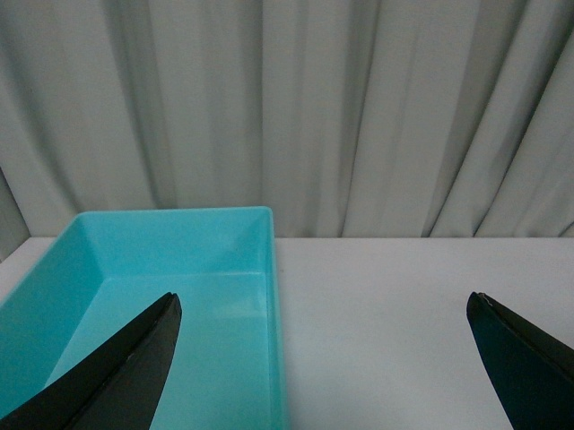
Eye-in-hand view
Tell me how far it is between the spot at pixel (249, 220) and the spot at pixel (183, 145). [cm]
13.3 cm
Range to the spot at pixel (369, 80) in cm?
43.3 cm
Is it more than 34 cm from the camera to the spot at pixel (165, 149)? (yes/no)
Yes
Which would the camera see as farther away: the spot at pixel (404, 371) or the spot at pixel (183, 145)?
The spot at pixel (183, 145)
Report the depth value at the spot at pixel (249, 220). [cm]
45.9 cm
From this vantage point, how far off is the spot at pixel (47, 238) in cm?
56.5 cm
Range to the spot at pixel (226, 347) in cm?
39.2 cm
what's the real distance the spot at pixel (404, 371) to the spot at pixel (369, 80)
[cm]
33.5 cm
